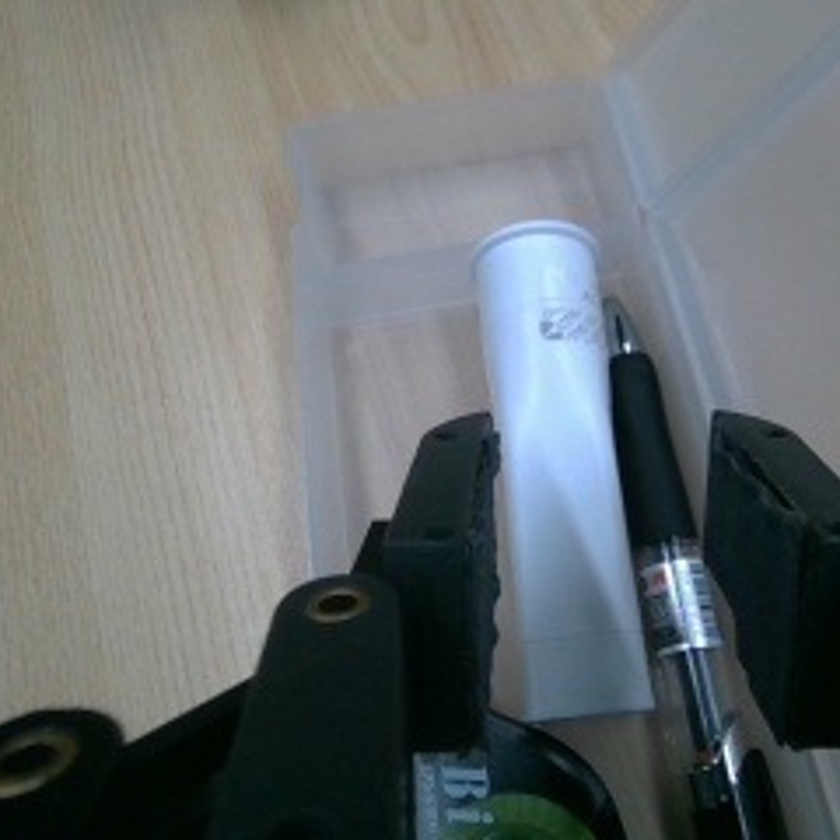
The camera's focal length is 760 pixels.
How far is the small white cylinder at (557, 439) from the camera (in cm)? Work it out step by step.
Real size ≈ 8.8 cm
Edge pixels: (534, 221), (586, 712)
Apparent size = √((586 − 534)² + (712 − 221)²) = 494 px
Distance from the camera = focal length × real size / apparent size = 760 × 8.8 / 494 = 13.5 cm
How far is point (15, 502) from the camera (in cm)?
15.2
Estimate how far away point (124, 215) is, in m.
0.182
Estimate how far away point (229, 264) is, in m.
0.175
